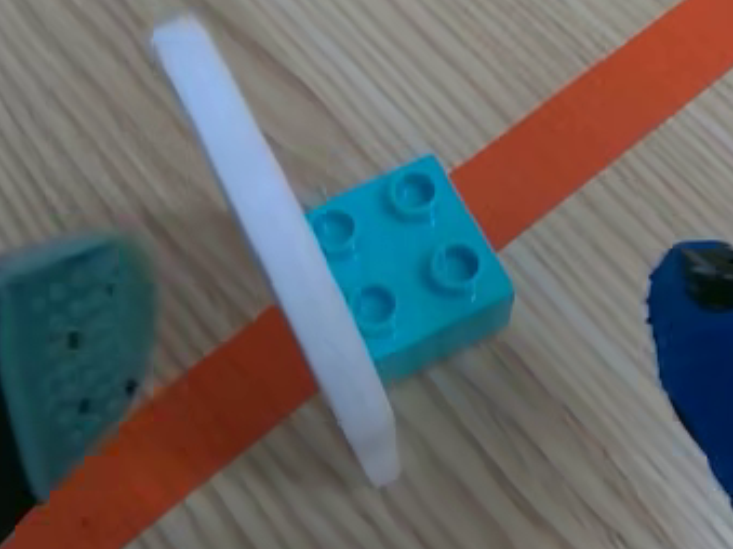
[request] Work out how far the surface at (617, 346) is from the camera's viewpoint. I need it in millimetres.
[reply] 161
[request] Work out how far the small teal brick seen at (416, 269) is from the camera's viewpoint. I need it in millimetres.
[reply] 149
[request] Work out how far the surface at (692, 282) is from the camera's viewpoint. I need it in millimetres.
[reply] 104
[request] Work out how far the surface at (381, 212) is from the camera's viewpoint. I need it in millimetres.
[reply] 153
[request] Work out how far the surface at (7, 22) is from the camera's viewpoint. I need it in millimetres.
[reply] 207
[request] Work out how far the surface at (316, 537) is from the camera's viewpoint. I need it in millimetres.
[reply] 158
